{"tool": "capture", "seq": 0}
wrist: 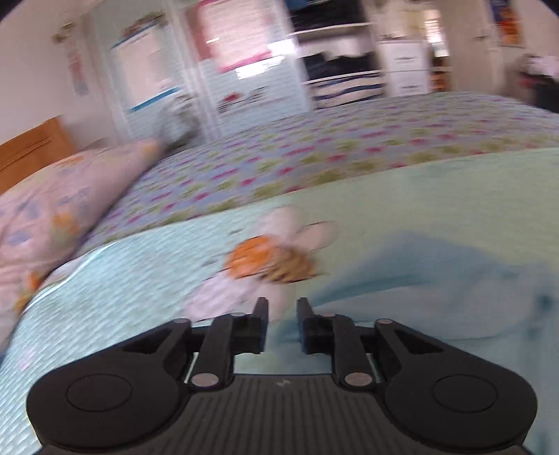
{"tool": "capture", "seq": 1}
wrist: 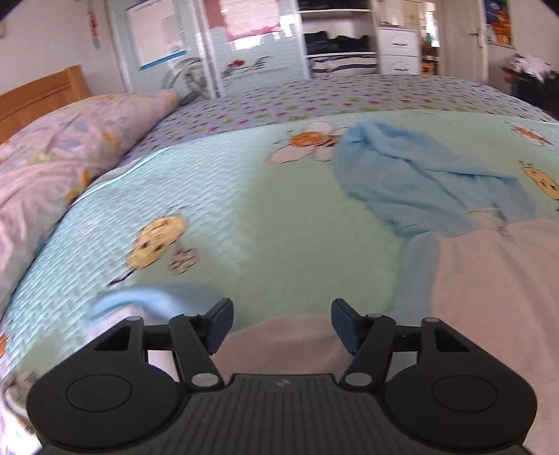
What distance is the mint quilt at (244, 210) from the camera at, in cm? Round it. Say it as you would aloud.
thirty-one centimetres

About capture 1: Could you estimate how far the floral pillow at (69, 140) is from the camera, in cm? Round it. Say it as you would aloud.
forty-six centimetres

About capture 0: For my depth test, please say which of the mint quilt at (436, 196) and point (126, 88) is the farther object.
point (126, 88)

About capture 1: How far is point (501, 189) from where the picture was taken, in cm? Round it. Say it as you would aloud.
twenty-six centimetres

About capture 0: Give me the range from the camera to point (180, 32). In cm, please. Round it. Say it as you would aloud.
one hundred thirty-three centimetres

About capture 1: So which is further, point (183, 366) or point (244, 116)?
point (244, 116)

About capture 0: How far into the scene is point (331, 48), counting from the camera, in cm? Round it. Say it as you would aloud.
one hundred sixty-eight centimetres

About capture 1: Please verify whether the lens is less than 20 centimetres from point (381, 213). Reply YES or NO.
NO

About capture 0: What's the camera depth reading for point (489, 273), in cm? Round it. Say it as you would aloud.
eighteen centimetres

